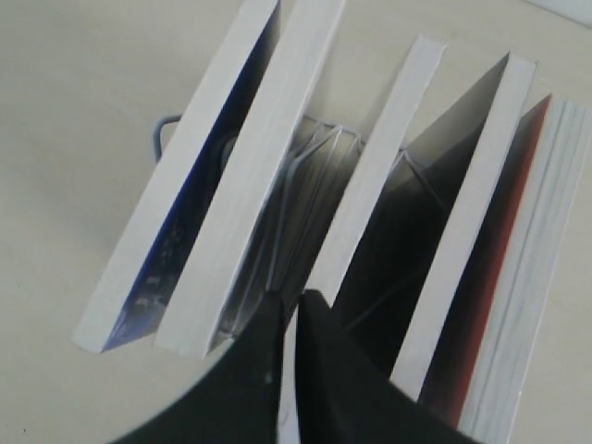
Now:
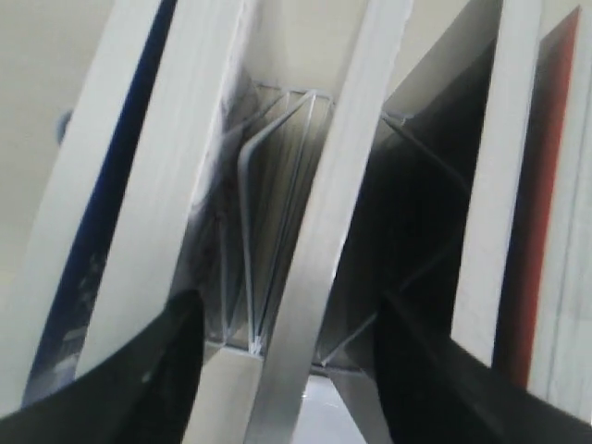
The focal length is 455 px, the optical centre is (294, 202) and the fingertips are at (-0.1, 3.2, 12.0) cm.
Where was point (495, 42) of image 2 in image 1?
[488, 112]
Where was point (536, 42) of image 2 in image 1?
[517, 116]
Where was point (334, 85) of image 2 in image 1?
[361, 124]
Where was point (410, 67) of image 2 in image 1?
[429, 122]
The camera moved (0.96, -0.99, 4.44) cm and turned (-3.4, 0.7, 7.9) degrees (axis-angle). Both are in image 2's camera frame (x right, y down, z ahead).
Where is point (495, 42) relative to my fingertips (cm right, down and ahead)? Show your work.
In image 1: (488, 112)
Lens distortion: small
Corrected for the turn = (488, 112) rotated by (3.4, -0.7, -7.9) degrees = (468, 58)
Shift in x = 468 - 495 = -27 px
Pixels from centre = 468 - 294 = 174 px
Depth = (focal length · move right - pixels from centre · move ahead) / shift = (455 · 0.96 - 174 · 4.44) / (-27) = (436.8 - 772.56) / (-27) = -335.76 / (-27) = 12.4 cm
Right of the camera = (x - centre x) · depth / focal length = (495 - 294) · 12.4 / 455 = 5.5 cm
Down from the camera = (y - centre y) · depth / focal length = (42 - 202) · 12.4 / 455 = -4.4 cm
From the fingertips = (right, down, depth) - fingertips = (5.5, -4.4, 12.4) - (-0.1, 3.2, 12.0) = (5.6, -7.6, 0.4) cm
Between the fingers? no
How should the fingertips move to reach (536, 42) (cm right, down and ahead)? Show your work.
In image 1: (517, 116)
Lens distortion: small
Corrected for the turn = (517, 116) rotated by (3.4, -0.7, -7.9) degrees = (498, 58)
Shift in x = 498 - 536 = -38 px
Pixels from centre = 498 - 294 = 204 px
Depth = (focal length · move right - pixels from centre · move ahead) / shift = (455 · 0.96 - 204 · 4.44) / (-38) = (436.8 - 905.76) / (-38) = -468.96 / (-38) = 12.3 cm
Right of the camera = (x - centre x) · depth / focal length = (536 - 294) · 12.3 / 455 = 6.5 cm
Down from the camera = (y - centre y) · depth / focal length = (42 - 202) · 12.3 / 455 = -4.3 cm
From the fingertips = (right, down, depth) - fingertips = (6.5, -4.3, 12.3) - (-0.1, 3.2, 12.0) = (6.6, -7.5, 0.3) cm
Between the fingers? no
